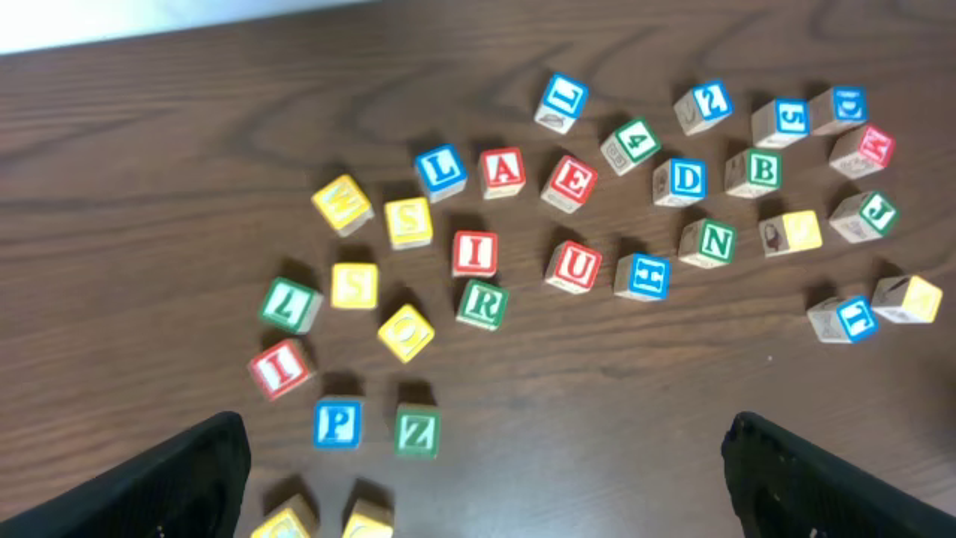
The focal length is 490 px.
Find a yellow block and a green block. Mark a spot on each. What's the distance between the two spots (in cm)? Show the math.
Yellow block: pixel (407, 334), depth: about 34.0 cm
Green block: pixel (483, 307), depth: about 35.0 cm
Difference in the image plane: about 5.6 cm
Depth difference = 35.0 - 34.0 = 1.0 cm
Distance = sqrt(difference in the image plane^2 + depth difference^2) = sqrt(5.6^2 + 1.0^2) = 5.7 cm
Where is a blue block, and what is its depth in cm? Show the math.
Pixel: (336, 435)
Opposite edges: (338, 399), (338, 449)
Size in the image = 449 - 399 = 50 px
Real size: about 3.2 cm
Distance from the camera = focal length * real size / size in the image = 490 * 3.2 / 50 = 31.4 cm
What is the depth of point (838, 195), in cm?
43.6
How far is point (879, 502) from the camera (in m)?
0.062
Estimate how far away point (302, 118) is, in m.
0.381
